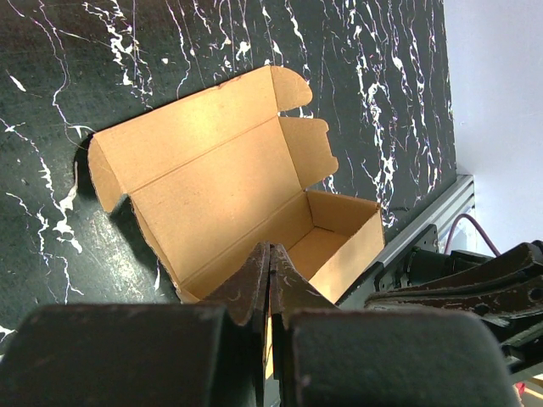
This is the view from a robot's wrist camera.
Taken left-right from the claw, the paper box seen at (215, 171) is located 5.1cm to the left.
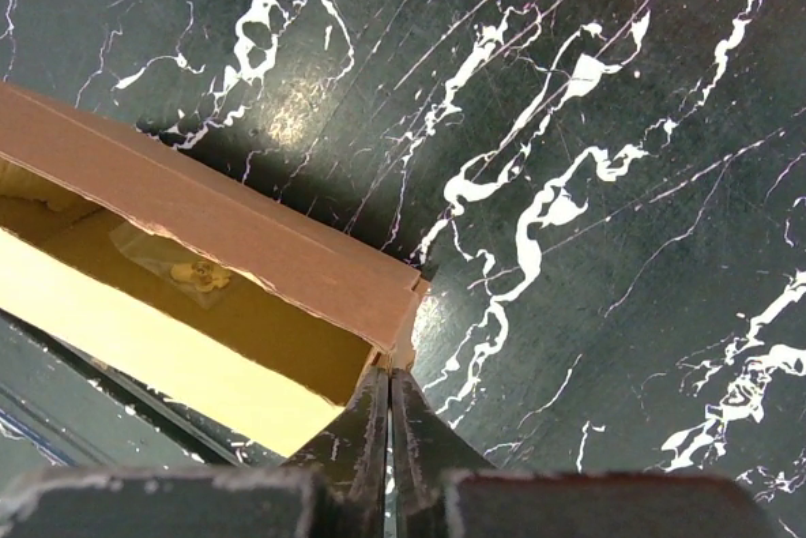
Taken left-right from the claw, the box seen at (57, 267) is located 11.0cm to the left.
